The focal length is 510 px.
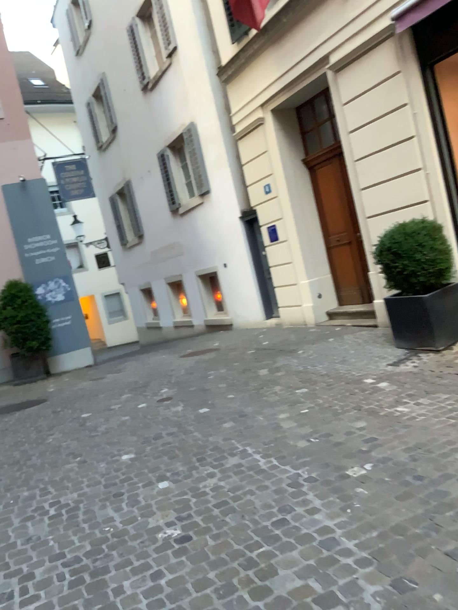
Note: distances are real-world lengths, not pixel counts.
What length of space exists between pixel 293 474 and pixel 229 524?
0.62 m

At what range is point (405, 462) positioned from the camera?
2.99 metres

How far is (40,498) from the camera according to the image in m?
3.35

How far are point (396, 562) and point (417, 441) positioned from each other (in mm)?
1306

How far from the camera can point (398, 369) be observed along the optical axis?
4965 mm

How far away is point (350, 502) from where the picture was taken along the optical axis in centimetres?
262

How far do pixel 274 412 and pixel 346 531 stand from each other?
2.02m

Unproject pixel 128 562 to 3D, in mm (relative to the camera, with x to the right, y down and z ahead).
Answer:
(-469, 1251, 2420)

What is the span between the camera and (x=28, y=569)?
8.18 feet

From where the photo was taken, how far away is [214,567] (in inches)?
88.7

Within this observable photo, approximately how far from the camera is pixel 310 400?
4539mm

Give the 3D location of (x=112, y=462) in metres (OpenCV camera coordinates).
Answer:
(-0.86, 1.21, 3.79)

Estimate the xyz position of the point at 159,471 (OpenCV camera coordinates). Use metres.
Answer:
(-0.46, 1.16, 3.43)

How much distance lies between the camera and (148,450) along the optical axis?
3.91 meters

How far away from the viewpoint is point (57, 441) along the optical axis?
466cm
